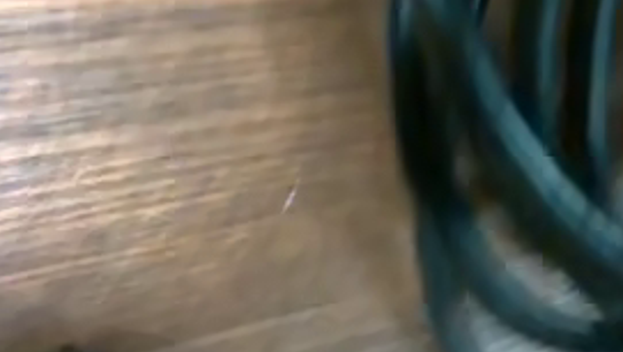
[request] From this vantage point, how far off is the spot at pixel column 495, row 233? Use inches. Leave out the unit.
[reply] 4.6
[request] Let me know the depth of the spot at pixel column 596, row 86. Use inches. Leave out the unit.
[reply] 3.9
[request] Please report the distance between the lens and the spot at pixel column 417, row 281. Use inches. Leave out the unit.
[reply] 4.6
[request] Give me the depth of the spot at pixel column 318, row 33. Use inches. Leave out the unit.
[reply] 4.1
